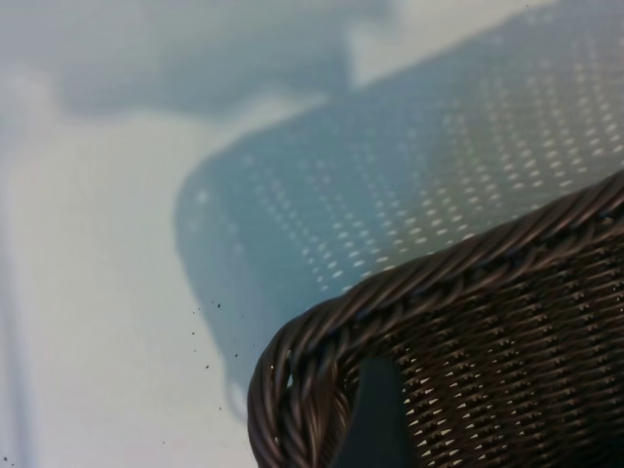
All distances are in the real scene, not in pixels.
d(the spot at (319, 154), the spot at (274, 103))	1.1 inches.
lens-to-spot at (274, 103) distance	7.9 inches.
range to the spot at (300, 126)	8.0 inches.
